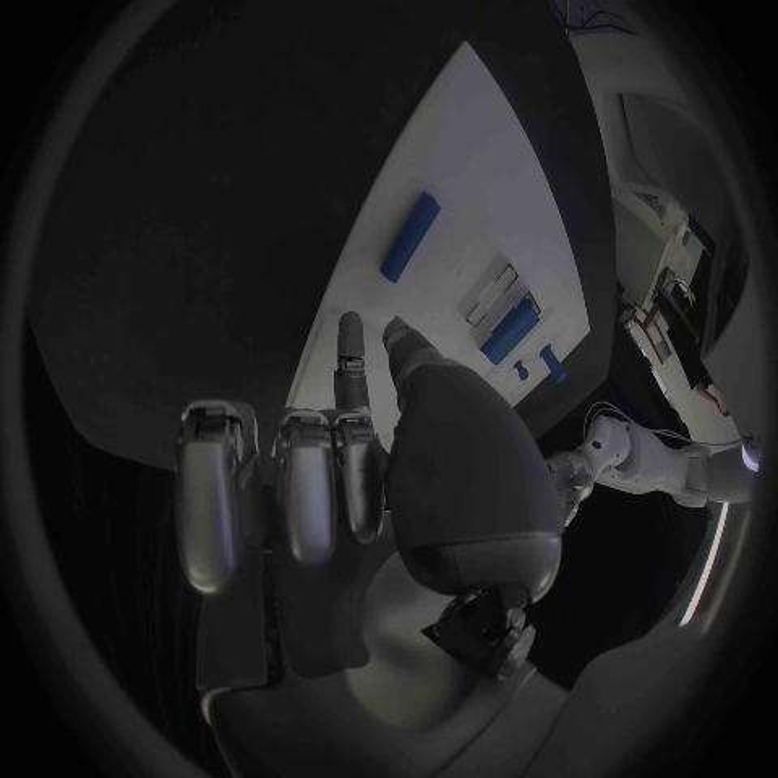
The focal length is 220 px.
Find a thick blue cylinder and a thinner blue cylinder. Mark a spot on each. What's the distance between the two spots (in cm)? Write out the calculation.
Thick blue cylinder: pixel (519, 320), depth ≈ 17.5 cm
Thinner blue cylinder: pixel (425, 209), depth ≈ 11.4 cm
Offset across the image ≈ 10.7 cm
Depth offset = 17.5 - 11.4 = 6.1 cm
Straight-line distance = √(offset across the image² + depth offset²) = √(10.7² + 6.1²) = 12.3 cm
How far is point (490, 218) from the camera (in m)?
0.14
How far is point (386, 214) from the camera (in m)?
0.12
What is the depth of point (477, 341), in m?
0.21
